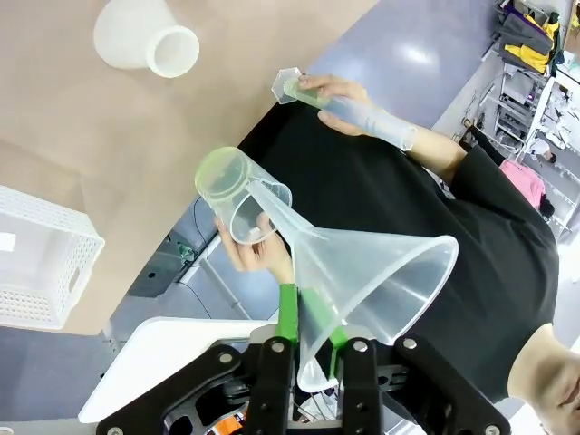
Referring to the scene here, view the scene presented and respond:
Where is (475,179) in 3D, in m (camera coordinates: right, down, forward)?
(0.369, -0.081, 0.590)

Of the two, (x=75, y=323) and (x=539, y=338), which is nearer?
(x=539, y=338)

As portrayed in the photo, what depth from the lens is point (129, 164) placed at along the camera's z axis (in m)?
0.46

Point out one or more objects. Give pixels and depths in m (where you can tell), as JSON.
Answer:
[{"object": "beaker", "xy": [231, 190]}, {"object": "funnel", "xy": [362, 273], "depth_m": 0.121}]

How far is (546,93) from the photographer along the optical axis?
134.09 inches

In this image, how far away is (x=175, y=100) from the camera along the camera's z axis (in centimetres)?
44.7

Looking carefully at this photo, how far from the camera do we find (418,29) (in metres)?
2.36

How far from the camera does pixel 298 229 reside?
0.17 m

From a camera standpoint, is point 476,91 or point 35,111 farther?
point 476,91

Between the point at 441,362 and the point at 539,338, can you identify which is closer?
the point at 441,362

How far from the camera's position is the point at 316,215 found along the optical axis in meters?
0.58

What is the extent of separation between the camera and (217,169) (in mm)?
433

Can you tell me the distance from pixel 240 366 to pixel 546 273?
616 millimetres

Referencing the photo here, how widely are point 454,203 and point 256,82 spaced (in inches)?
16.44

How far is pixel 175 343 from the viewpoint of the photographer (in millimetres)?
893

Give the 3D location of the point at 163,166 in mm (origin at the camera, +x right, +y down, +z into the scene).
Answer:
(-212, -89, 510)

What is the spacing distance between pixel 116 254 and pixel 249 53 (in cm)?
42.6

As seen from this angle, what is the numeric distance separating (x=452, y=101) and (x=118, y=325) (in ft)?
14.39
